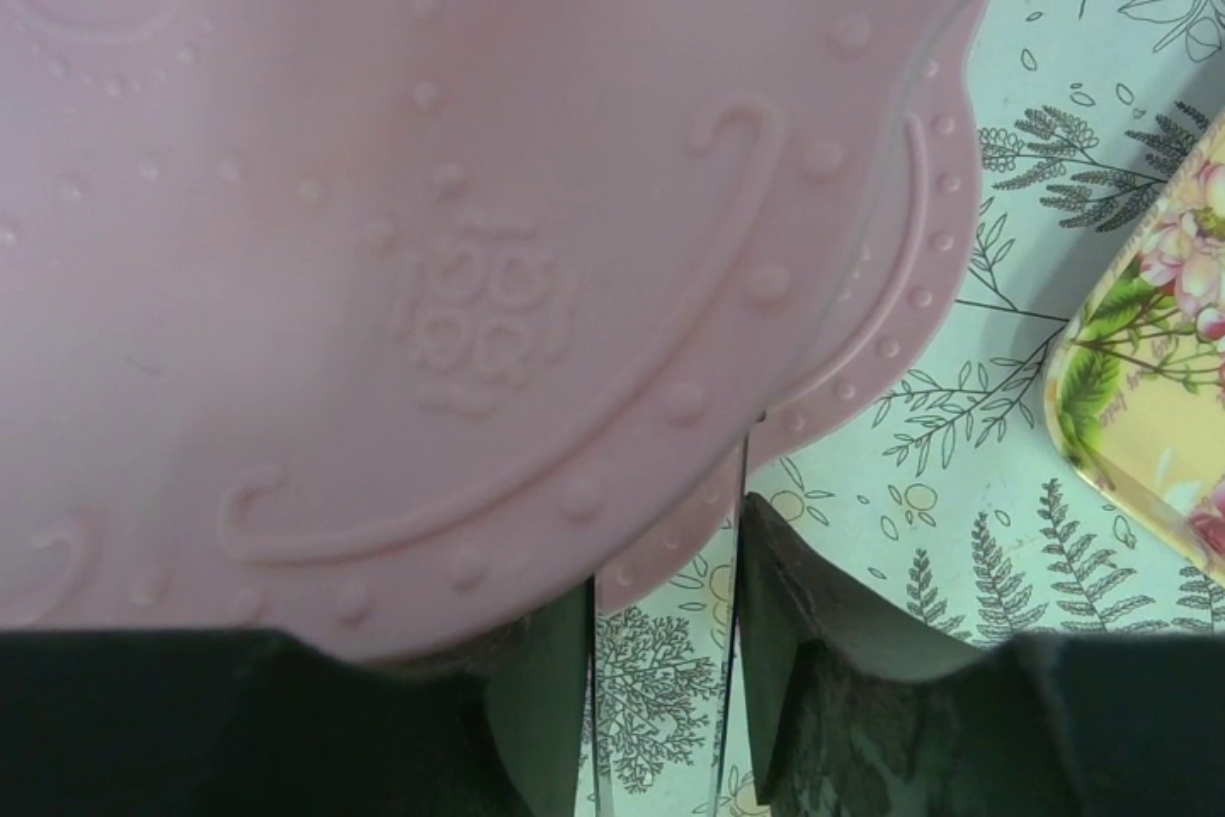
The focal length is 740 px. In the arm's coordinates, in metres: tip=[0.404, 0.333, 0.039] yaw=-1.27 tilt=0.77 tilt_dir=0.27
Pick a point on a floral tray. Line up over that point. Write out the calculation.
Floral tray: at (1217, 366)
Going straight down, the gripper lands at: (664, 476)
Gap right in the image ≈ 0.136 m
Gap up in the image ≈ 0.026 m
Image right, in the arm's axes = (cos(yaw), sin(yaw)) = (cos(-1.27), sin(-1.27)) = (0.296, -0.955)
Image up, in the arm's axes = (-sin(yaw), cos(yaw)) = (0.955, 0.296)
Move = gap right × image right + gap up × image up = 0.136 × (0.296, -0.955) + 0.026 × (0.955, 0.296) = (0.065, -0.122) m
Goal = tip + move = (0.404, 0.333) + (0.065, -0.122) = (0.469, 0.211) m
Length of the move = √(0.065² + (-0.122)²) = 0.138 m
Lined up before moving (within 0.02 m)? 0.138 ≥ 0.02, so no
